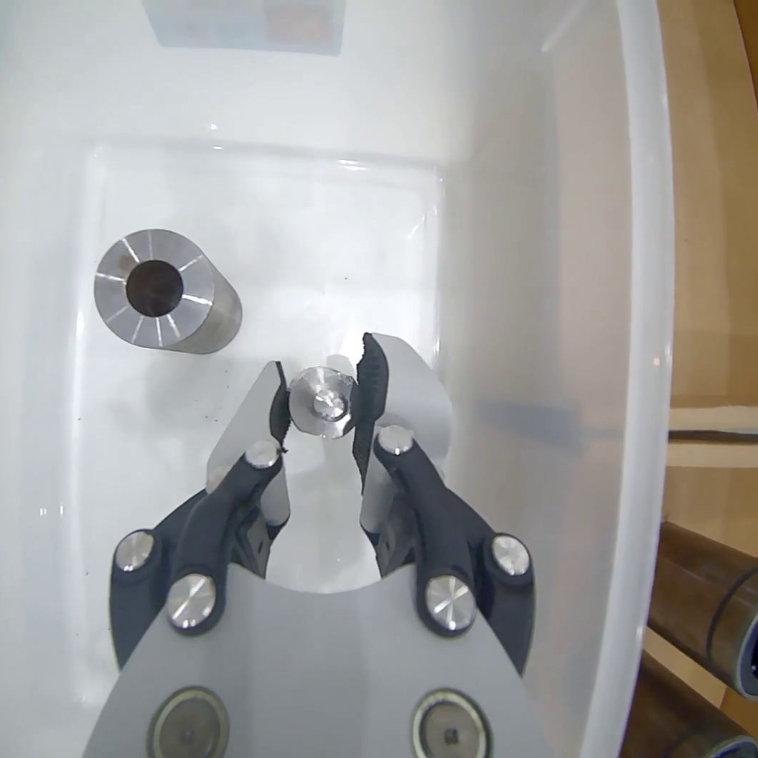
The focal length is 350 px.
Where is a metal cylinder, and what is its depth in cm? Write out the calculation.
Location: (158, 293)
Edge pixels: (161, 349), (176, 233)
Size in the image = √((176 - 161)² + (349 - 233)²) = 117 px
Physical size ≈ 3.7 cm
Depth = focal length × physical size / size in the image = 350 × 3.7 / 117 = 11.1 cm
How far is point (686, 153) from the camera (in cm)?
17.3
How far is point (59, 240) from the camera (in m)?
0.149
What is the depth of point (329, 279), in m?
0.162
